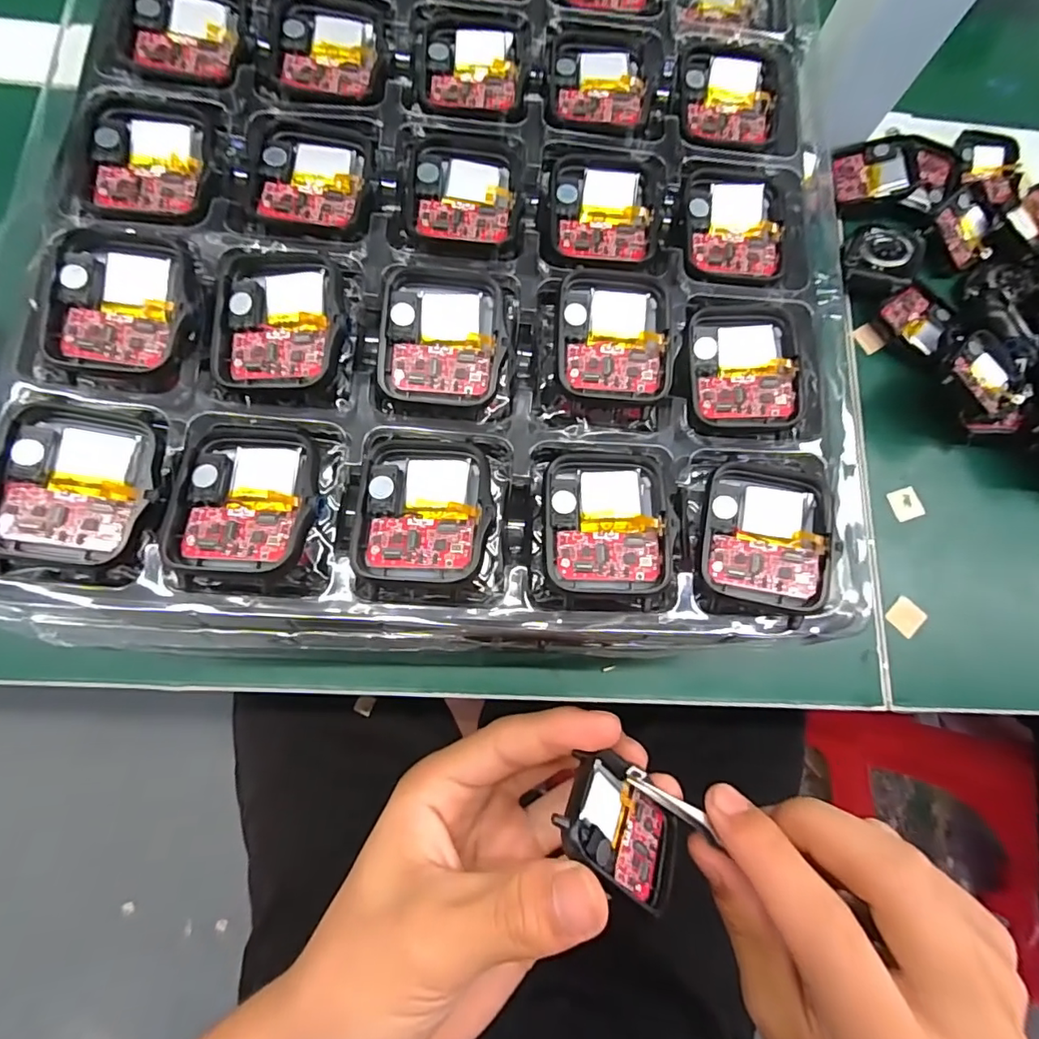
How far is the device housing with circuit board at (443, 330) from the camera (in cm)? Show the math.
Edges: (445, 272), (445, 406)
Actual span ≈ 4.2 cm
Span in pixels = 406 − 272 = 134 px
Focal length ≈ 530 px
Depth = focal length × actual span ÷ span in pixels = 530 × 4.2 ÷ 134 = 16.6 cm
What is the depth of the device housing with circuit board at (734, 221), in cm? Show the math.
Edges: (736, 176), (736, 281)
Actual span ≈ 3.8 cm
Span in pixels = 281 − 176 = 105 px
Depth = focal length × actual span ÷ span in pixels = 530 × 3.8 ÷ 105 = 19.2 cm
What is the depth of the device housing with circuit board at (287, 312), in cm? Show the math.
Edges: (280, 254), (280, 388)
Actual span ≈ 4.1 cm
Span in pixels = 388 − 254 = 134 px
Depth = focal length × actual span ÷ span in pixels = 530 × 4.1 ÷ 134 = 16.2 cm
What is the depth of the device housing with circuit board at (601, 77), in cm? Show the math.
Edges: (549, 79), (654, 79)
Actual span ≈ 3.9 cm
Span in pixels = 654 − 549 = 105 px
Depth = focal length × actual span ÷ span in pixels = 530 × 3.9 ÷ 105 = 19.7 cm
